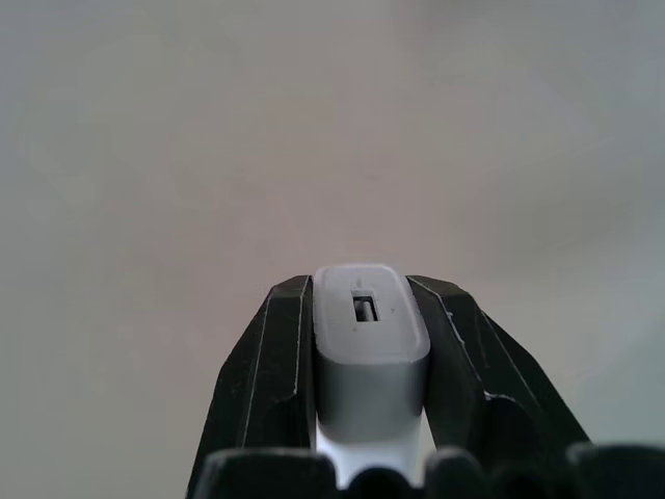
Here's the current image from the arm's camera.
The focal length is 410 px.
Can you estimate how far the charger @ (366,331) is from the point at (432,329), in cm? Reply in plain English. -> Around 1.3 centimetres, point to point.
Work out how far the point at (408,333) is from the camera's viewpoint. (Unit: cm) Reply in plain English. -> Around 7.9 centimetres.
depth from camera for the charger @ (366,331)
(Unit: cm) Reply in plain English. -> Maybe 8.0 centimetres.
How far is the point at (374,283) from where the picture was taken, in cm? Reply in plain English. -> 9.4 centimetres.
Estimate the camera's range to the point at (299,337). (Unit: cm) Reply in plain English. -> Looks like 7.0 centimetres.
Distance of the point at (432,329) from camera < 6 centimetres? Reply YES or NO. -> NO
